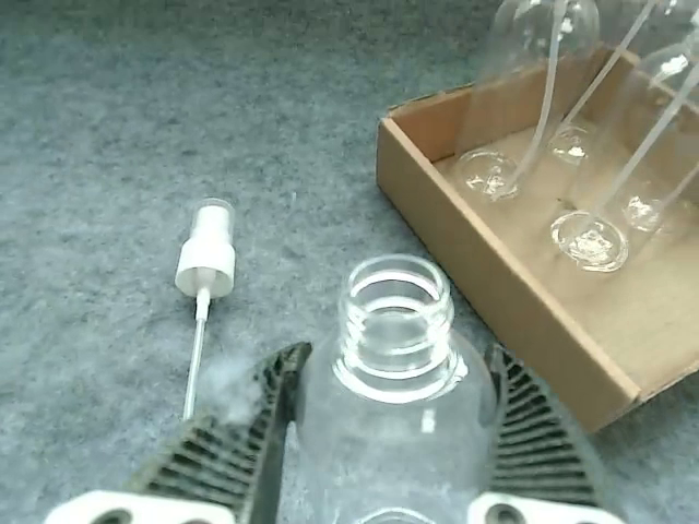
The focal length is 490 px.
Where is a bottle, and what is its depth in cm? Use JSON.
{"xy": [397, 406], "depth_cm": 9.9}
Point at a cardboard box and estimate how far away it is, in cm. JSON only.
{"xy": [609, 338], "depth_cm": 20.9}
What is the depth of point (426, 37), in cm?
34.0
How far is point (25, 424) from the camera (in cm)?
17.4
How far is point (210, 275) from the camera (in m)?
0.196
